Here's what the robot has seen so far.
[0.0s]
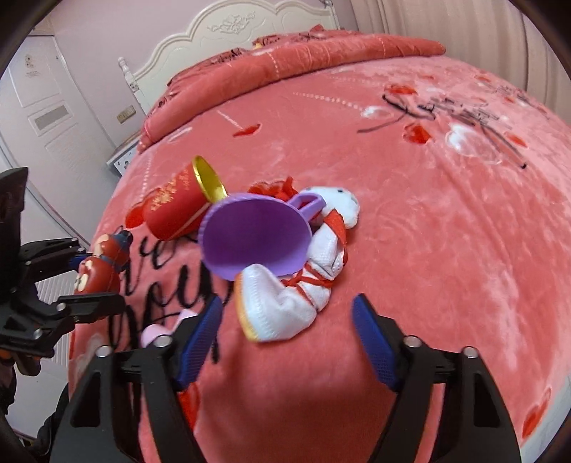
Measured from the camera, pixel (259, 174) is 26.0 cm away.
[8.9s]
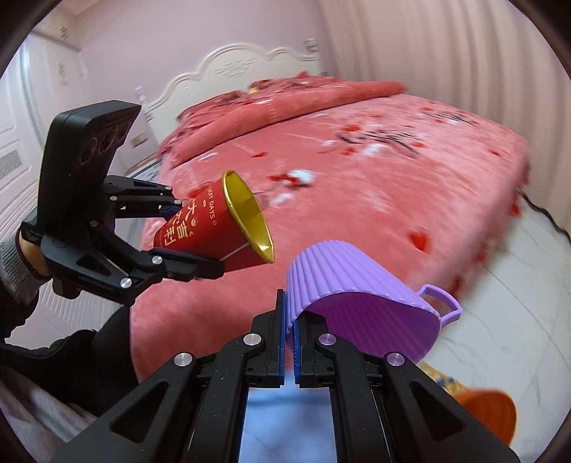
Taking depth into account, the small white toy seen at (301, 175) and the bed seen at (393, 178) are 20.8 cm apart.
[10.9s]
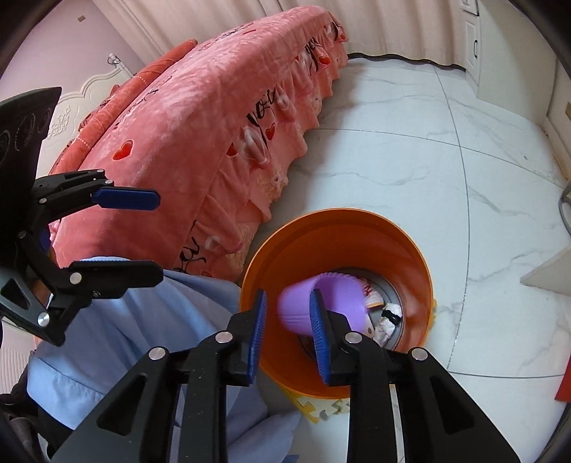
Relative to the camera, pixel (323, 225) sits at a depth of 28.5 cm.
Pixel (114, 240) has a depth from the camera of 26.7 cm.
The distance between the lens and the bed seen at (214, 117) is 38.0 cm.
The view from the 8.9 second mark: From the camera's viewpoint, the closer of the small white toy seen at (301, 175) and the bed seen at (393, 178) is the bed.
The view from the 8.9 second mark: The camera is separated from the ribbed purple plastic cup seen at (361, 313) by 13.1 cm.
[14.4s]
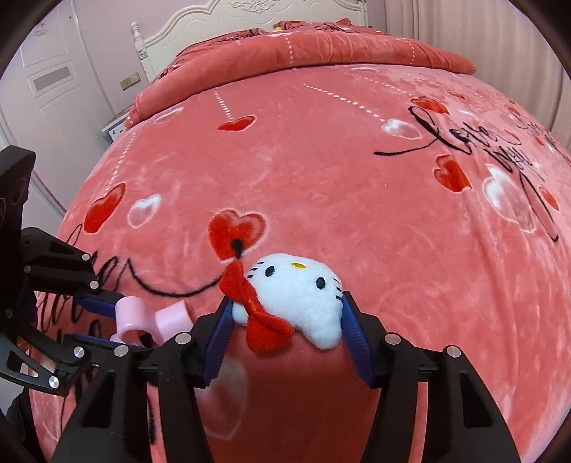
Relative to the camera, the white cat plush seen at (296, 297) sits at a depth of 10.0 cm.
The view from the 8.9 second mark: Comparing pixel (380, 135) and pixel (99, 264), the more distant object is pixel (380, 135).
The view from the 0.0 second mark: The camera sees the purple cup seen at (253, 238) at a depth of 14.4 cm.
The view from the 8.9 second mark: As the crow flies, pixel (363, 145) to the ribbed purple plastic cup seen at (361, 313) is 58.4 cm.
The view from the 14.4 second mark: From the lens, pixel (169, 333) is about 11.1 cm away.
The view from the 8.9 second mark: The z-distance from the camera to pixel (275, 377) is 6.5 cm.
